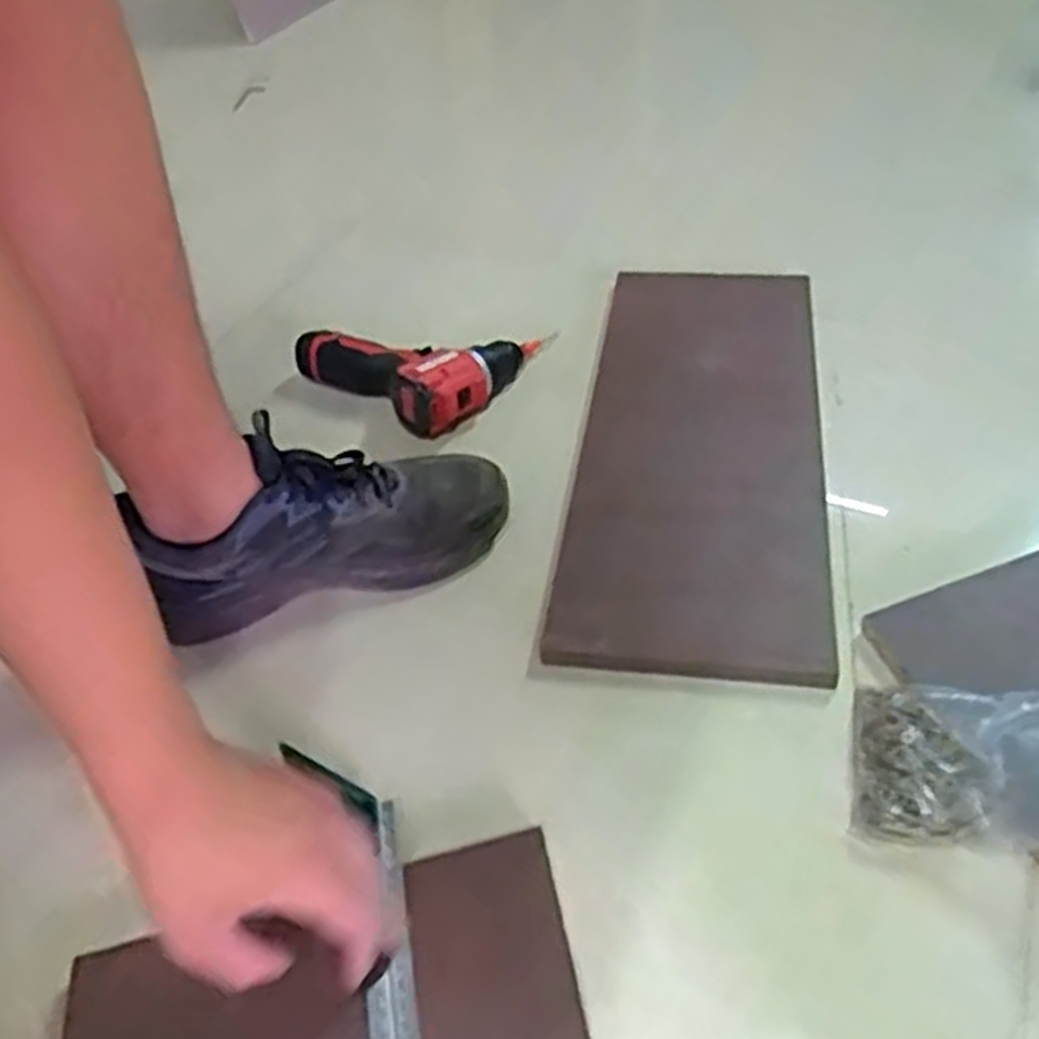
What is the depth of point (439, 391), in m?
0.91
